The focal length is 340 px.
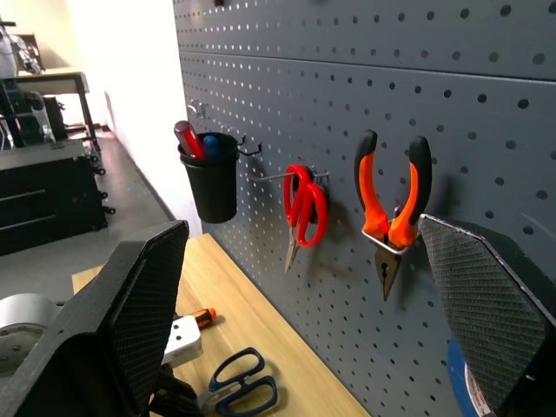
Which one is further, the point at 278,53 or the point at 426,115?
the point at 278,53

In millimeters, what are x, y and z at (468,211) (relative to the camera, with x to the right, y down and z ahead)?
(131, 2, 226)

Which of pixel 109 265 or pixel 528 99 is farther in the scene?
pixel 528 99

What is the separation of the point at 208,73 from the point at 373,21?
351 millimetres

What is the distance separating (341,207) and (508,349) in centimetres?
27.9

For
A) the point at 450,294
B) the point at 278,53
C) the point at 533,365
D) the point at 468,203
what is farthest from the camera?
the point at 278,53

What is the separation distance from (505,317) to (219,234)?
0.696 meters

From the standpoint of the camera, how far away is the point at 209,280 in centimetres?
66.8

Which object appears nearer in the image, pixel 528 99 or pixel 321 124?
pixel 528 99

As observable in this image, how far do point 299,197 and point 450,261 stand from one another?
0.264 m

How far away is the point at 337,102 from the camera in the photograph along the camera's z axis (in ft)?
1.012

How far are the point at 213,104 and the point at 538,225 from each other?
0.486 m

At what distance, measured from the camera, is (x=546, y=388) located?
62 mm

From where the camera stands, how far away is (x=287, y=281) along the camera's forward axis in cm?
50.2

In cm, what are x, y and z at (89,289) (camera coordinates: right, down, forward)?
(-3.6, 1.6, 6.7)

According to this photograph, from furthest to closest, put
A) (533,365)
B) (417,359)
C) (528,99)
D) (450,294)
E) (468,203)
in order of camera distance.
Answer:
1. (417,359)
2. (468,203)
3. (528,99)
4. (450,294)
5. (533,365)

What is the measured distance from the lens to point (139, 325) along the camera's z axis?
0.230ft

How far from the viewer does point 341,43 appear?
0.283 meters

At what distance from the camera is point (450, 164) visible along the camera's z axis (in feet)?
0.750

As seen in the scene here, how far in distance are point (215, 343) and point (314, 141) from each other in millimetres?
353

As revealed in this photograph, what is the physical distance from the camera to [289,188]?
0.374m

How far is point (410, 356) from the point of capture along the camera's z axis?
31.8 cm

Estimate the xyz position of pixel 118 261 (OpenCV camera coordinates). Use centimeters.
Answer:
(-3.3, 1.1, 7.3)
